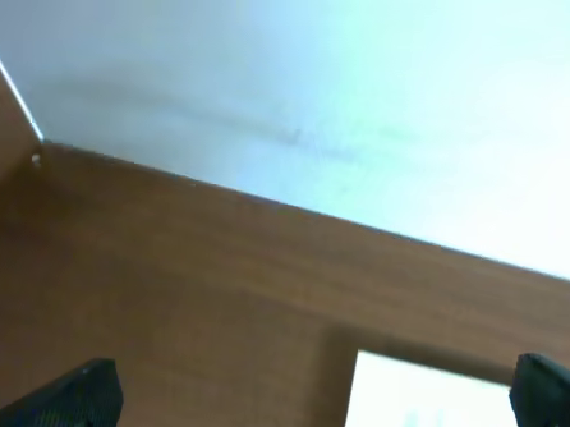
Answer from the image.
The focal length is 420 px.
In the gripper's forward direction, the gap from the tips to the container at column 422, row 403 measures 0.25 m.
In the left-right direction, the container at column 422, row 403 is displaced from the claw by 0.11 m to the right.
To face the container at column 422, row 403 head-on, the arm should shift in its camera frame down.
